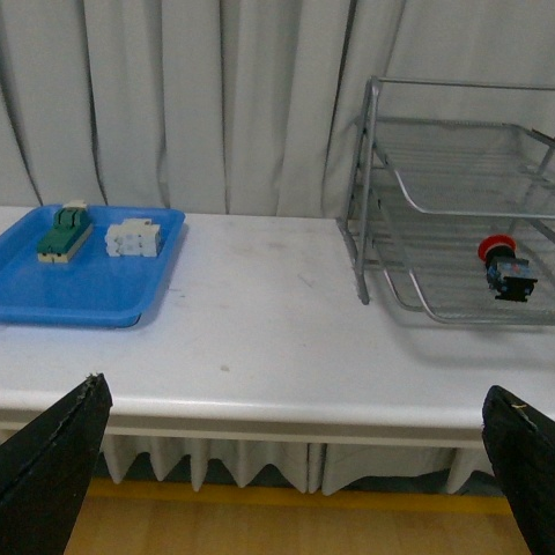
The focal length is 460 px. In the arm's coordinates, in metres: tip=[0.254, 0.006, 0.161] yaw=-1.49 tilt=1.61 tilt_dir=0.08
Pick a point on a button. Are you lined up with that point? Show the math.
Button: pixel (504, 269)
Spot straight below the gripper: below the image
Gap right in the image ≈ 0.253 m
Gap up in the image ≈ 0.328 m
Image right, in the arm's axes = (cos(yaw), sin(yaw)) = (cos(-1.49), sin(-1.49)) = (0.081, -0.997)
Image up, in the arm's axes = (-sin(yaw), cos(yaw)) = (0.997, 0.081)
Move = gap right · image right + gap up · image up = 0.253 · (0.081, -0.997) + 0.328 · (0.997, 0.081) = (0.348, -0.226) m
New position = tip + move = (0.254, 0.006) + (0.348, -0.226) = (0.602, -0.220) m
Distance to move = √(0.348² + (-0.226)²) = 0.415 m
Lined up (within 0.02 m)? 0.415 ≥ 0.02, so no
